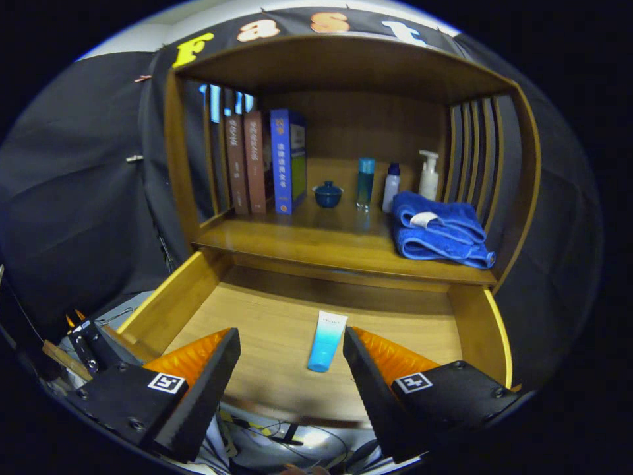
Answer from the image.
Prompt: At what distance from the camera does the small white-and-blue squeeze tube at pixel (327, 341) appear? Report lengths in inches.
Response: 11.7 in

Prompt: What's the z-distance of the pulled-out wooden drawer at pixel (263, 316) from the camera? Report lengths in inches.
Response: 13.8 in

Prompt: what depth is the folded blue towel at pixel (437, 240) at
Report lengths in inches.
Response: 13.0 in

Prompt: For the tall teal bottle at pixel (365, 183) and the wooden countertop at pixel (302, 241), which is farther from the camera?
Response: the tall teal bottle

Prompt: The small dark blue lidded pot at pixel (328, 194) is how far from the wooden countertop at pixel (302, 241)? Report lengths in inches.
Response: 6.9 in

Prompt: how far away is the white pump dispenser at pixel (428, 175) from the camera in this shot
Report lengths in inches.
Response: 17.6 in

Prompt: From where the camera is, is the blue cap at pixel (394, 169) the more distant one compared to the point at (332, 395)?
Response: yes

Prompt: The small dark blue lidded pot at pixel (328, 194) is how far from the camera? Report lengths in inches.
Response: 20.0 in

